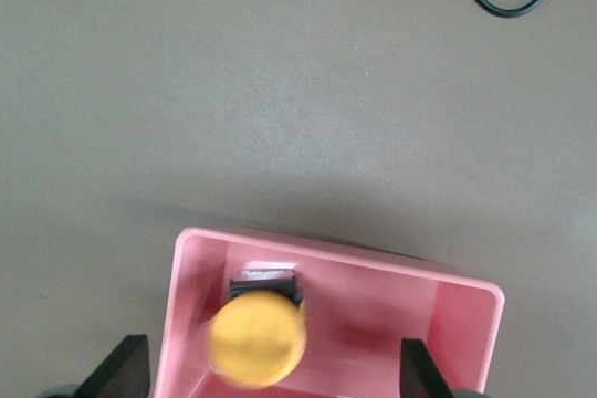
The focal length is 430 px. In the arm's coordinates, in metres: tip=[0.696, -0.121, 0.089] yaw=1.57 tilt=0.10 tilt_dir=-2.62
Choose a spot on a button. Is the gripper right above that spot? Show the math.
Button: at (258, 338)
Going straight down, the gripper lands at: (282, 334)
Error right in the picture ~ -0.011 m
Error up in the picture ~ -0.002 m
Picture right, in the arm's axes = (cos(yaw), sin(yaw)) = (cos(1.57), sin(1.57)) = (0.001, 1.000)
Picture up, in the arm's axes = (-sin(yaw), cos(yaw)) = (-1.000, 0.001)
Move = error right * picture right + error up * picture up = -0.011 * (0.001, 1.000) + (-0.002) * (-1.000, 0.001) = (0.002, -0.011) m
New position = tip + move = (0.696, -0.121) + (0.002, -0.011) = (0.698, -0.132) m
Length of the move = sqrt(0.002**2 + (-0.011)**2) = 0.011 m
Lined up (within 0.02 m)? 0.011 < 0.02, so yes
